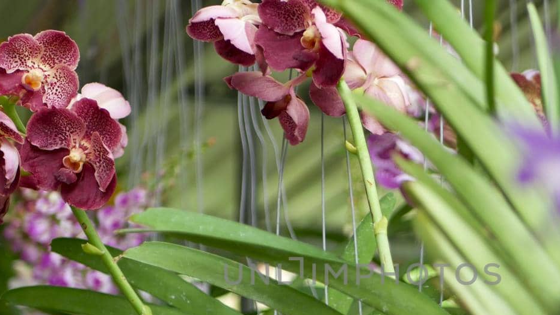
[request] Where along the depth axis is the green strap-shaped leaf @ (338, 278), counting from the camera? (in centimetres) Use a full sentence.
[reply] The distance between the lens and the green strap-shaped leaf @ (338, 278) is 67 centimetres.
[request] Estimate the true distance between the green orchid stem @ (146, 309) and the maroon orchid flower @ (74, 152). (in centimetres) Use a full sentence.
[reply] The distance of the green orchid stem @ (146, 309) from the maroon orchid flower @ (74, 152) is about 10 centimetres.
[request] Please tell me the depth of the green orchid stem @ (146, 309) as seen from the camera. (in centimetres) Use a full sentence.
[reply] The camera sees the green orchid stem @ (146, 309) at a depth of 73 centimetres.
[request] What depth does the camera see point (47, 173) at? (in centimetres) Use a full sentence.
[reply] The camera sees point (47, 173) at a depth of 70 centimetres.
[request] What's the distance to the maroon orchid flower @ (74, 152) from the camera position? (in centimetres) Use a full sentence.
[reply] The range from the camera to the maroon orchid flower @ (74, 152) is 70 centimetres.
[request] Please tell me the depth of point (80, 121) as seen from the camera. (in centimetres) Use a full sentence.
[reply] Point (80, 121) lies at roughly 70 centimetres from the camera.
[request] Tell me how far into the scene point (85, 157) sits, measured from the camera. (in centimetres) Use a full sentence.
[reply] Point (85, 157) sits 70 centimetres from the camera.
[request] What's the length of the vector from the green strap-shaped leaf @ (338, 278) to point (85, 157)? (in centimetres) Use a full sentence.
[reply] As the crow flies, the green strap-shaped leaf @ (338, 278) to point (85, 157) is 17 centimetres.
